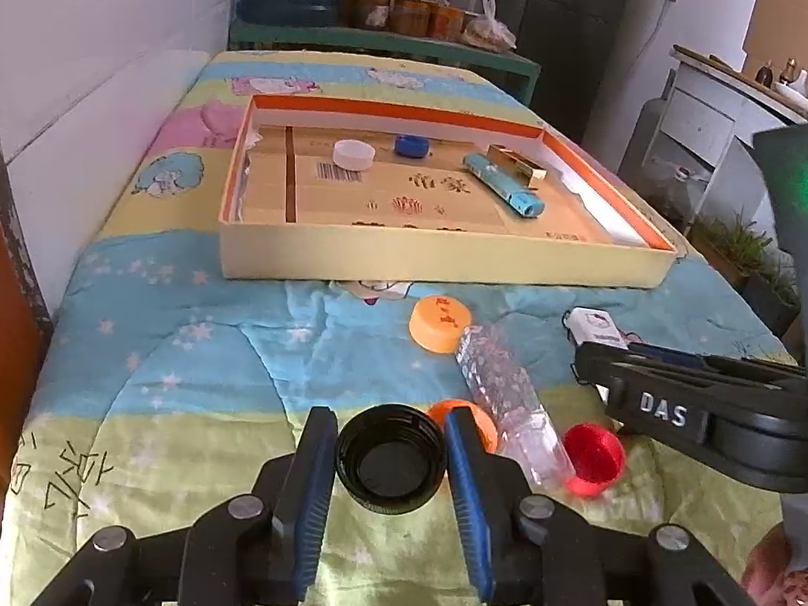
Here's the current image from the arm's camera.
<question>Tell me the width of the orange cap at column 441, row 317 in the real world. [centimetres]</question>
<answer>Probably around 2.6 centimetres.</answer>
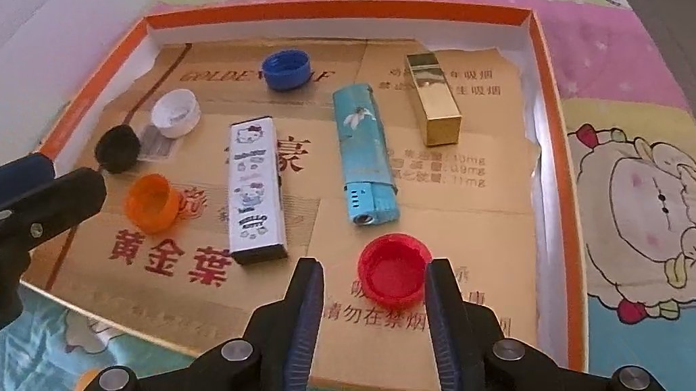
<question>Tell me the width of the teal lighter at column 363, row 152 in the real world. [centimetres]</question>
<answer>Probably around 2.2 centimetres.</answer>
